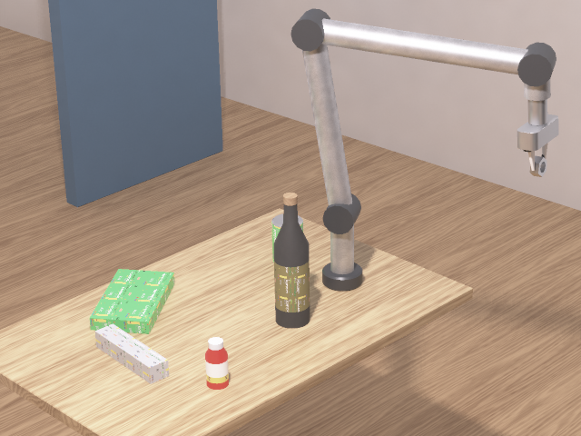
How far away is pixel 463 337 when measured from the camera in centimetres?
473.7

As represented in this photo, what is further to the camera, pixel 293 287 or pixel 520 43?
pixel 520 43

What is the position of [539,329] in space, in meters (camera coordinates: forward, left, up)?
(4.775, -0.812, -0.362)

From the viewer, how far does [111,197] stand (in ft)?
18.931

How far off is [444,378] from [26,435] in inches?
50.14

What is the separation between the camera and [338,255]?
10.890ft

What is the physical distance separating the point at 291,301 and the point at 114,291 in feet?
1.376

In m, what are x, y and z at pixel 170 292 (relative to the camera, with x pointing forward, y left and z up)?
(3.342, 0.274, -0.169)

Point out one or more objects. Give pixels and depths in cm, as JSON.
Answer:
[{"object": "bottle", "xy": [216, 364], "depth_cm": 294.4}]

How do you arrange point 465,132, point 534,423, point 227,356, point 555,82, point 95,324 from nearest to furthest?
point 227,356
point 95,324
point 534,423
point 555,82
point 465,132

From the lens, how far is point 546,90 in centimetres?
303.2

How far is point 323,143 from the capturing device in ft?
10.536

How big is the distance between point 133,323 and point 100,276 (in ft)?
6.632

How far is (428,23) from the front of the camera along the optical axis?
227.52 inches

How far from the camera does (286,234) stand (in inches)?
122.42

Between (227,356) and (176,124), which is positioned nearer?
(227,356)

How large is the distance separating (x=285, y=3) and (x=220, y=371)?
354.7cm

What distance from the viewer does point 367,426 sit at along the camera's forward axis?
14.054 ft
